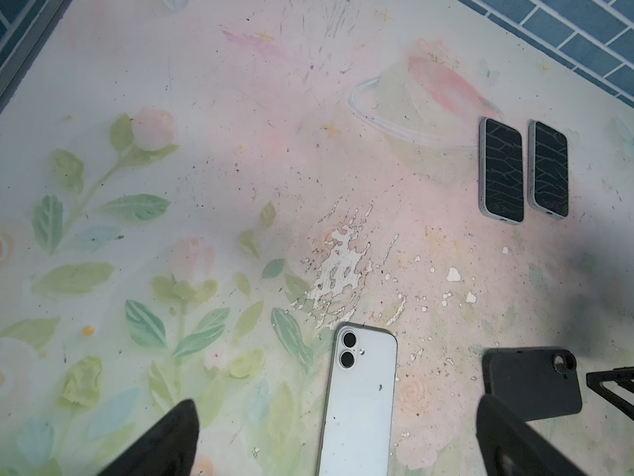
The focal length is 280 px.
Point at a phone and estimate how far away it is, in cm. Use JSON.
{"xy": [356, 436], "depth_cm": 28.5}
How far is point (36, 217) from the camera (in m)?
0.25
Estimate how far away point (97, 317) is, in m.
0.24
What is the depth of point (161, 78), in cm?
30.5
